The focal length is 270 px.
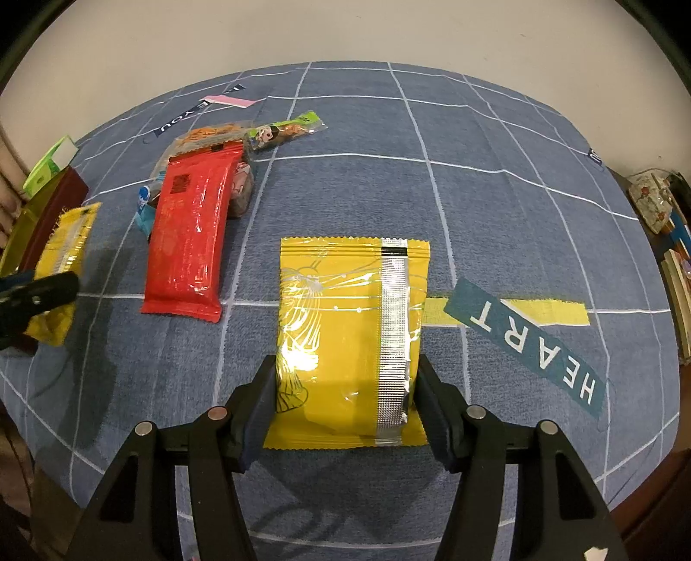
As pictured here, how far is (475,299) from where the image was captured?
5.43 inches

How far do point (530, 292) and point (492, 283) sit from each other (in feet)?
0.10

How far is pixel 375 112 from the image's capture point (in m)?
0.22

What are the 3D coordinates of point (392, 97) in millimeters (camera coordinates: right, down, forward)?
(56, -224, 241)

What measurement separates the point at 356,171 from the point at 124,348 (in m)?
0.20

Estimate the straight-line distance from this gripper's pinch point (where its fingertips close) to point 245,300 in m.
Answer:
0.07

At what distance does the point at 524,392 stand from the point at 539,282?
2.92 inches

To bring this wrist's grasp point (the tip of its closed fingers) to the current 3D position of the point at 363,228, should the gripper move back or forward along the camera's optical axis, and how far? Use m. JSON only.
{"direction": "forward", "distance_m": 0.030}

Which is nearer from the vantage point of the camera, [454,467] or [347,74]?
[454,467]

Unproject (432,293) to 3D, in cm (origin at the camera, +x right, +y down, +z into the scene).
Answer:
(4.8, 0.0, 14.0)

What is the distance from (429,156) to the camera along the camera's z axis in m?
0.19

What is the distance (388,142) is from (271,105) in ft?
0.49

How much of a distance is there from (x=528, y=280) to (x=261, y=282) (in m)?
0.17

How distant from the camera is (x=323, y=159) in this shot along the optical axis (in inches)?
7.46

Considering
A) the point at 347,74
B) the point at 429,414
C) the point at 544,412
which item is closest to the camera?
the point at 429,414

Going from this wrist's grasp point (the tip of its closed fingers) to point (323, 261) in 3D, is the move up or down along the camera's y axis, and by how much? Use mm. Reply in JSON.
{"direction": "up", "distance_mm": 51}

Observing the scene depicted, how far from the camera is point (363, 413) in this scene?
0.10 metres

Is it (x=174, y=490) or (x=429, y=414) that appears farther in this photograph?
(x=429, y=414)

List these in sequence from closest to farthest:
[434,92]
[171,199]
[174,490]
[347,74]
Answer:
[174,490], [171,199], [434,92], [347,74]

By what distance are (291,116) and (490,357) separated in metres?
0.27

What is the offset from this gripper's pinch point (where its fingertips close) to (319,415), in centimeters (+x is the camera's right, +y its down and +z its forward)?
(-1.1, 1.4, -2.8)

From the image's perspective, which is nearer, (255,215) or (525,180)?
(255,215)

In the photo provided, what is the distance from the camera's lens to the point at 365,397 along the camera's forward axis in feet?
0.33

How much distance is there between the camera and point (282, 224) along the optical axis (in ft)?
0.53

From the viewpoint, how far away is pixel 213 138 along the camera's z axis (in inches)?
6.32

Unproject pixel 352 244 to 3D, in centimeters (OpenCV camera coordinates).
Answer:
(0.4, -2.3, 12.5)

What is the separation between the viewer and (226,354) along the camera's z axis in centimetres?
12.7
